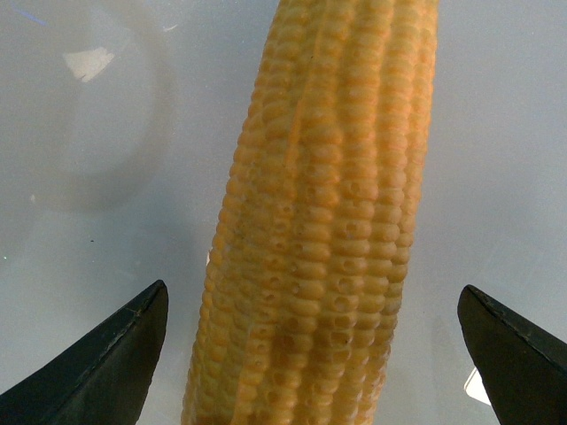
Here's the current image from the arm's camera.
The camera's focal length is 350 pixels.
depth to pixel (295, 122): 7.2 centimetres
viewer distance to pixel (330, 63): 7.1 centimetres
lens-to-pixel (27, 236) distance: 12.8 centimetres
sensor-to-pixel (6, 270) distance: 13.0 centimetres
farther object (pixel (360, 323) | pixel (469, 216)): pixel (469, 216)
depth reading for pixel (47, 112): 12.3 centimetres
